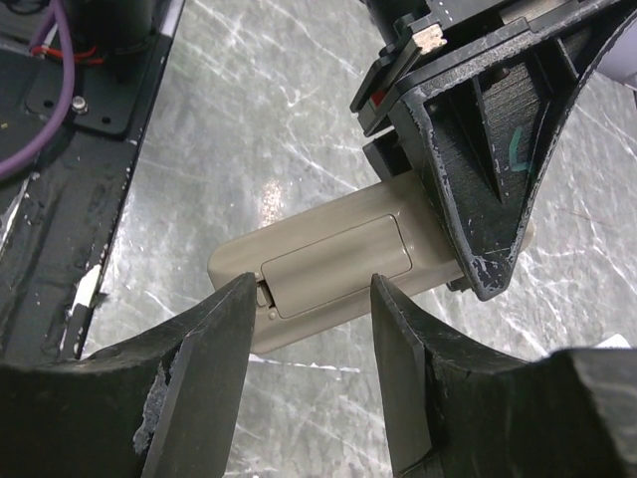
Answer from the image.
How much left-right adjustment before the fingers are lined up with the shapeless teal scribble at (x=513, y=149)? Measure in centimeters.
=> The lateral move that lines the hand up with the shapeless teal scribble at (x=513, y=149) is 7.4 cm to the right.
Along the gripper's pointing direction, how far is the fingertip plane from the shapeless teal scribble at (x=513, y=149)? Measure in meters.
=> The forward distance from the fingertips along the gripper's pointing direction to the shapeless teal scribble at (x=513, y=149) is 0.036 m.
